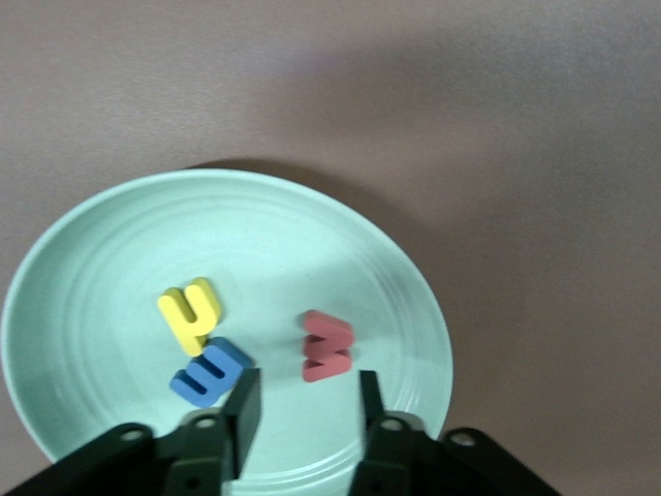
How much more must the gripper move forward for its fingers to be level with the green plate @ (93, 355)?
1.2in more.
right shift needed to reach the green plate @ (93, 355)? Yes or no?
no
